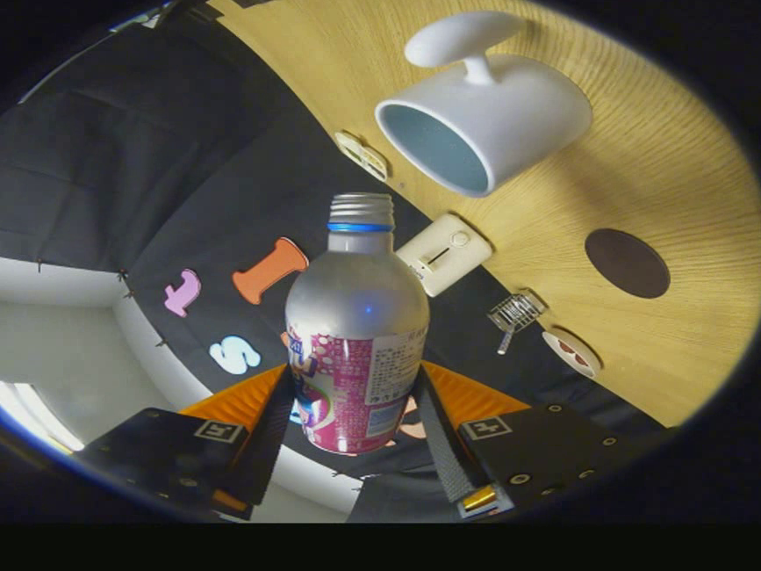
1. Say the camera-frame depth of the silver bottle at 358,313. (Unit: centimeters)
10.1
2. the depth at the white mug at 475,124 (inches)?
3.2
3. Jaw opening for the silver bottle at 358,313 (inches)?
2.3
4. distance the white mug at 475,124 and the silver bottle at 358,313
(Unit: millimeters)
89
